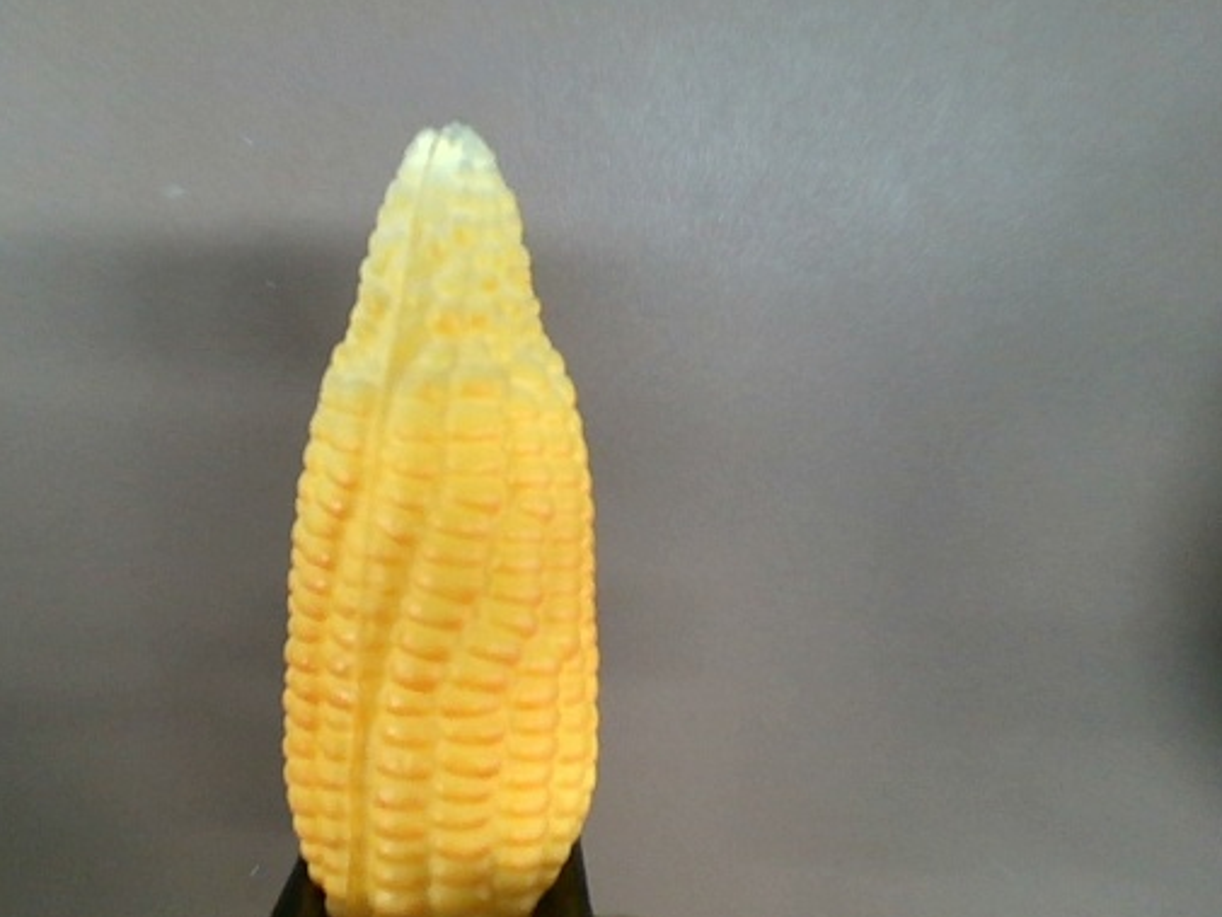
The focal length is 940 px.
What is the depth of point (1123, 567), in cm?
25.9
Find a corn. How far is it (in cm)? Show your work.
Location: (444, 618)
Edges: (289, 616), (594, 616)
Size in the image = 594 − 289 = 305 px
Real size ≈ 4.0 cm
Depth = focal length × real size / size in the image = 940 × 4.0 / 305 = 12.3 cm
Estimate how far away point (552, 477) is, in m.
0.11
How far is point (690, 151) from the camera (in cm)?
23.1
